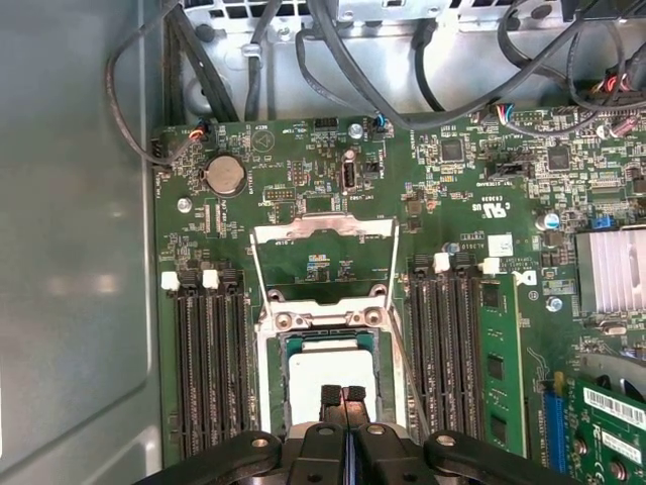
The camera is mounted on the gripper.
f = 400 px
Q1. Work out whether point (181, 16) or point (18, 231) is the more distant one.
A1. point (181, 16)

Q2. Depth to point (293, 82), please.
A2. 9.2 in

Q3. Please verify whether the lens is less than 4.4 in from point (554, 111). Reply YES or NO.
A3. NO

